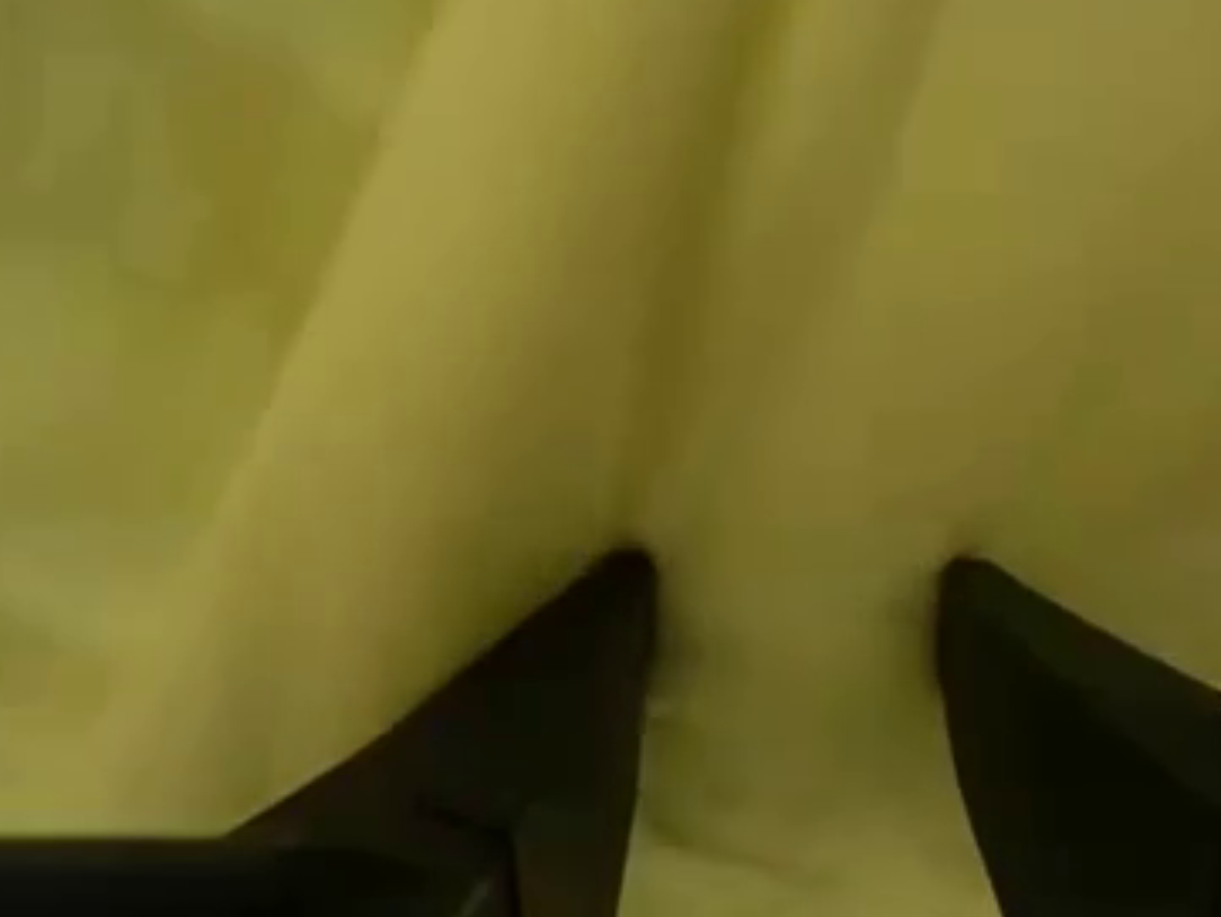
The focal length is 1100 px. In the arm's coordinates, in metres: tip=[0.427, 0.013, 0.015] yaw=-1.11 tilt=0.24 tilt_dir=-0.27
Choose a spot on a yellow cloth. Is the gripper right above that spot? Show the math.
Yellow cloth: pixel (789, 539)
Spot straight below the gripper: (804, 612)
Error right in the image ≈ -0.002 m
Error up in the image ≈ 0.008 m
Image right, in the arm's axes = (cos(yaw), sin(yaw)) = (cos(-1.11), sin(-1.11)) = (0.445, -0.896)
Image up, in the arm's axes = (-sin(yaw), cos(yaw)) = (0.896, 0.445)
Move = error right · image right + error up · image up = -0.002 · (0.445, -0.896) + 0.008 · (0.896, 0.445) = (0.006, 0.005) m
Target = tip + move = (0.427, 0.013) + (0.006, 0.005) = (0.433, 0.018) m
Length of the move = √(0.006² + 0.005²) = 0.008 m
Lined up (within 0.02 m)? 0.008 < 0.02, so yes
